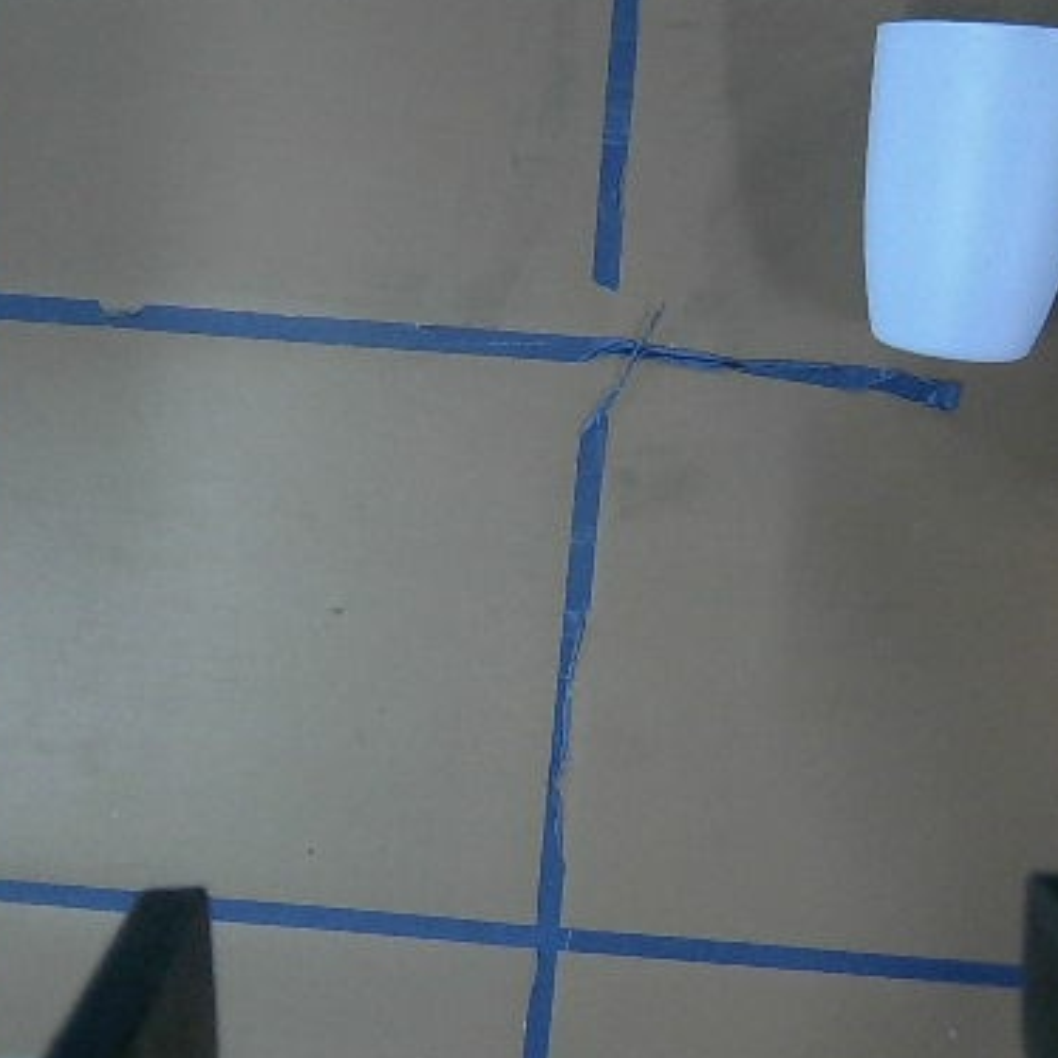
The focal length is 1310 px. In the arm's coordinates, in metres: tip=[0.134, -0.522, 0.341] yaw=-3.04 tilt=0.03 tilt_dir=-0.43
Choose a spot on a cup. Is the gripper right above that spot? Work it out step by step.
Cup: at (988, 108)
Where the gripper would land: (575, 507)
Offset right in the picture ≈ 0.131 m
Offset up in the picture ≈ 0.134 m
Picture right, in the arm's axes = (cos(yaw), sin(yaw)) = (cos(-3.04), sin(-3.04)) = (-0.995, -0.101)
Picture up, in the arm's axes = (-sin(yaw), cos(yaw)) = (0.101, -0.995)
Move = offset right × picture right + offset up × picture up = 0.131 × (-0.995, -0.101) + 0.134 × (0.101, -0.995) = (-0.117, -0.147) m
New position = tip + move = (0.134, -0.522) + (-0.117, -0.147) = (0.017, -0.669) m
Distance to move = √((-0.117)² + (-0.147)²) = 0.188 m
Lined up (within 0.02 m)? 0.188 ≥ 0.02, so no
